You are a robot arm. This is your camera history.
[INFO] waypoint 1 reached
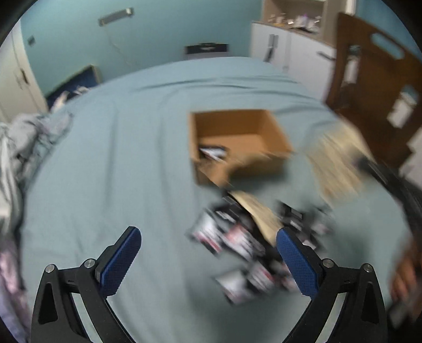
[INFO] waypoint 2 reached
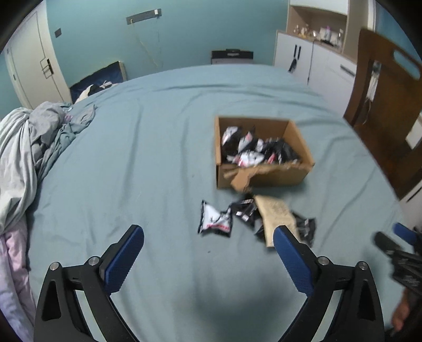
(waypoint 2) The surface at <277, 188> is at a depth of 30 cm.
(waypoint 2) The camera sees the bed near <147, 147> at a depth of 37 cm.
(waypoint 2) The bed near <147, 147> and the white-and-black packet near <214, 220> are 25 cm apart.
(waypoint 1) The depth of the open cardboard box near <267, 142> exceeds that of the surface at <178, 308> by 17 cm.
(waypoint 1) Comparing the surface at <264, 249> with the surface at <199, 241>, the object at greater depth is the surface at <199, 241>.
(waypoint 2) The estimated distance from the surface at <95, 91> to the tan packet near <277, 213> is 158 cm.
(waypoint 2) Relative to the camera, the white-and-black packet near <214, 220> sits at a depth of 25 cm.
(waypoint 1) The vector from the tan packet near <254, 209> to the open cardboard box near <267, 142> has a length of 18 cm.
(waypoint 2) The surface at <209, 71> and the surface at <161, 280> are 80 cm apart.
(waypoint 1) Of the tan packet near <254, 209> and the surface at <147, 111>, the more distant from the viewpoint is the surface at <147, 111>.
